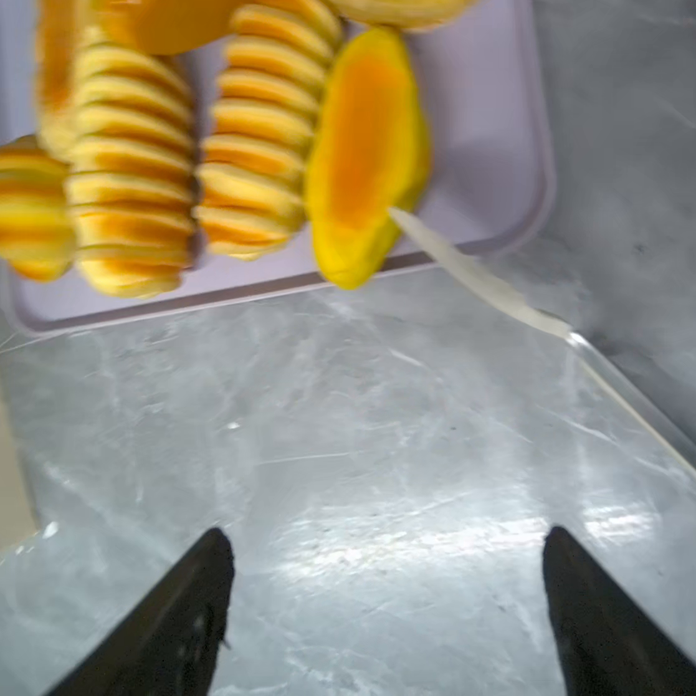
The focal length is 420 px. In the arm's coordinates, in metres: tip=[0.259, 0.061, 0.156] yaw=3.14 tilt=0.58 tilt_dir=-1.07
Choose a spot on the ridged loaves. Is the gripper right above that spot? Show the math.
Ridged loaves: at (131, 162)
Spot straight below the gripper: (456, 415)
Error right in the image ≈ -0.167 m
Error up in the image ≈ 0.131 m
Image right, in the arm's axes = (cos(yaw), sin(yaw)) = (cos(3.14), sin(3.14)) = (-1.000, 0.002)
Image up, in the arm's axes = (-sin(yaw), cos(yaw)) = (-0.002, -1.000)
Move = error right × image right + error up × image up = -0.167 × (-1.000, 0.002) + 0.131 × (-0.002, -1.000) = (0.167, -0.131) m
Goal = tip + move = (0.259, 0.061) + (0.167, -0.131) = (0.426, -0.070) m
Distance to move = √(0.167² + (-0.131)²) = 0.212 m
Lined up (within 0.02 m)? 0.212 ≥ 0.02, so no
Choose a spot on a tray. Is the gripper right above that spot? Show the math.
Tray: at (486, 142)
Spot straight below the gripper: (456, 415)
Error right in the image ≈ 0.018 m
Error up in the image ≈ 0.141 m
Image right, in the arm's axes = (cos(yaw), sin(yaw)) = (cos(3.14), sin(3.14)) = (-1.000, 0.002)
Image up, in the arm's axes = (-sin(yaw), cos(yaw)) = (-0.002, -1.000)
Move = error right × image right + error up × image up = 0.018 × (-1.000, 0.002) + 0.141 × (-0.002, -1.000) = (-0.018, -0.141) m
Goal = tip + move = (0.259, 0.061) + (-0.018, -0.141) = (0.241, -0.080) m
Distance to move = √((-0.018)² + (-0.141)²) = 0.142 m
Lined up (within 0.02 m)? 0.142 ≥ 0.02, so no
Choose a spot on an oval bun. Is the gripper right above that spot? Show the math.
Oval bun: at (364, 156)
Spot straight below the gripper: (456, 415)
Error right in the image ≈ -0.038 m
Error up in the image ≈ 0.125 m
Image right, in the arm's axes = (cos(yaw), sin(yaw)) = (cos(3.14), sin(3.14)) = (-1.000, 0.002)
Image up, in the arm's axes = (-sin(yaw), cos(yaw)) = (-0.002, -1.000)
Move = error right × image right + error up × image up = -0.038 × (-1.000, 0.002) + 0.125 × (-0.002, -1.000) = (0.038, -0.125) m
Goal = tip + move = (0.259, 0.061) + (0.038, -0.125) = (0.297, -0.064) m
Distance to move = √(0.038² + (-0.125)²) = 0.131 m
Lined up (within 0.02 m)? 0.131 ≥ 0.02, so no
